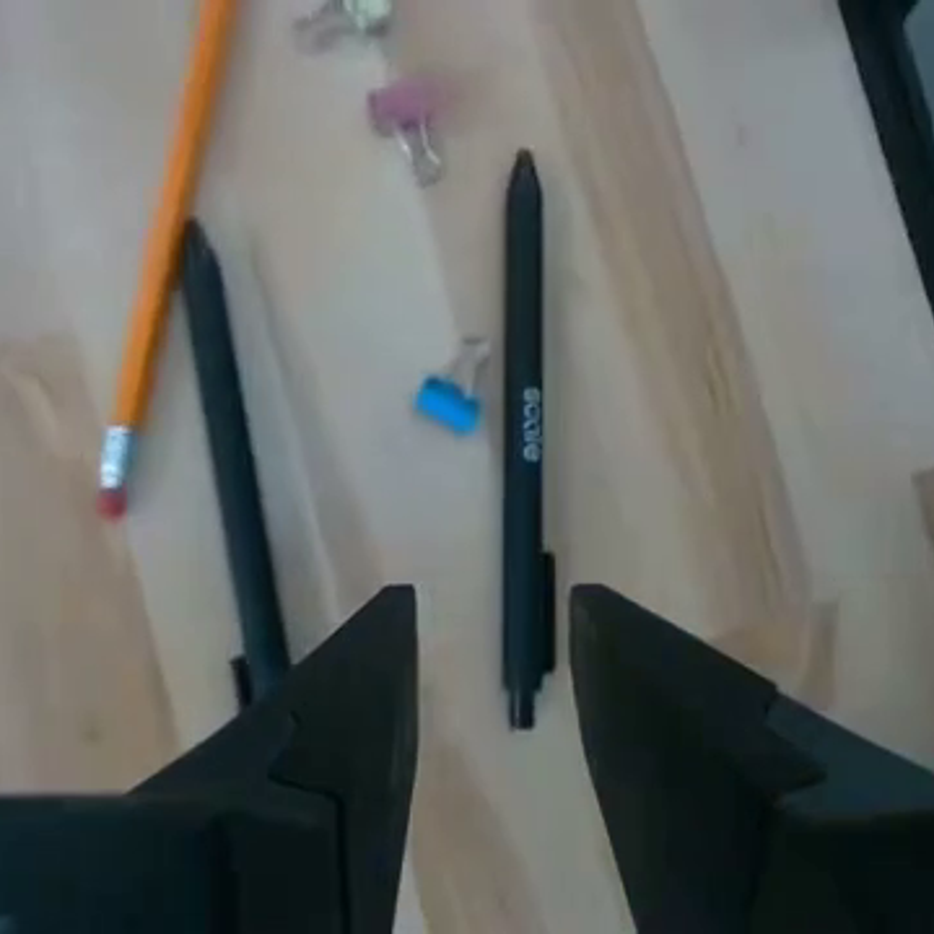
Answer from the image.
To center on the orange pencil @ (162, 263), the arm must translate left.
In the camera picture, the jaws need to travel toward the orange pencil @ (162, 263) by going up.
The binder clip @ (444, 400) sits ten centimetres from the gripper's fingertips.
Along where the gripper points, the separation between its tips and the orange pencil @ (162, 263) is eleven centimetres.
